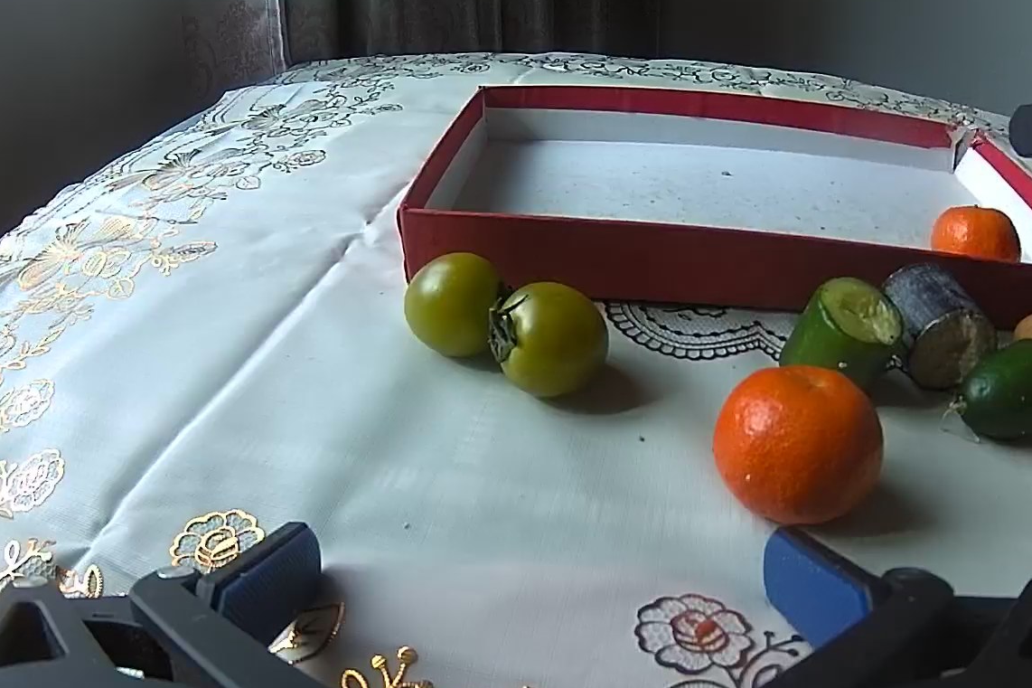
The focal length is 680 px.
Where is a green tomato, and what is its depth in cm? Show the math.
Pixel: (549, 335)
Edges: (517, 290), (581, 386)
Size in pixels = √((581 - 517)² + (386 - 290)²) = 115 px
Real size ≈ 3.4 cm
Distance = focal length · real size / size in pixels = 680 · 3.4 / 115 = 20.1 cm
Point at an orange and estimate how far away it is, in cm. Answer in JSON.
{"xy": [795, 438], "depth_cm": 14.7}
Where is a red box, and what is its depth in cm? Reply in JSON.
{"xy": [579, 184], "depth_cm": 32.9}
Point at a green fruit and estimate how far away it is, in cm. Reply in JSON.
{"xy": [1011, 397], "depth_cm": 17.3}
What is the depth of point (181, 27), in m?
0.679
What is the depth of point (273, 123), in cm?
46.5
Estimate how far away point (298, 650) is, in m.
0.131
